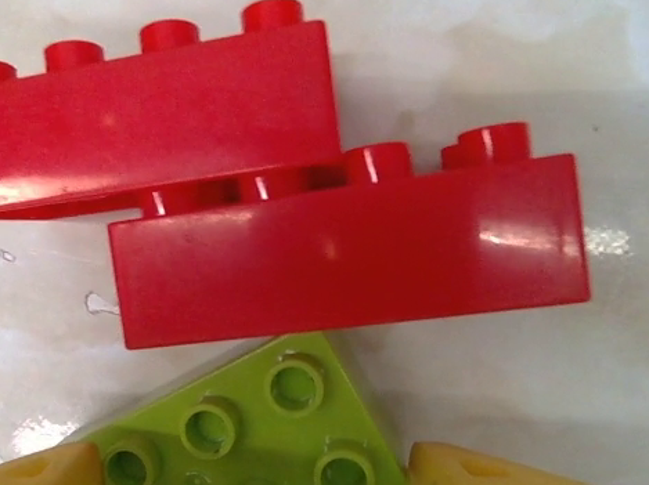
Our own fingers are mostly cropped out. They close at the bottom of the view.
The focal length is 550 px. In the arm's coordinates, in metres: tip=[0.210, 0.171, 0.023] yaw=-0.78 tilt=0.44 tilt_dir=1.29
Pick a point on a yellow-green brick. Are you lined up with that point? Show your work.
Yellow-green brick: at (237, 459)
Spot straight below the gripper: (255, 469)
Offset right in the image ≈ -0.003 m
Offset up in the image ≈ 0.001 m
Image right, in the arm's axes = (cos(yaw), sin(yaw)) = (cos(-0.78), sin(-0.78)) = (0.711, -0.703)
Image up, in the arm's axes = (-sin(yaw), cos(yaw)) = (0.703, 0.711)
Move = offset right × image right + offset up × image up = -0.003 × (0.711, -0.703) + 0.001 × (0.703, 0.711) = (-0.001, 0.003) m
Goal = tip + move = (0.210, 0.171) + (-0.001, 0.003) = (0.209, 0.174) m
Length of the move = √((-0.001)² + 0.003²) = 0.003 m
Lined up (within 0.02 m)? 0.003 < 0.02, so yes
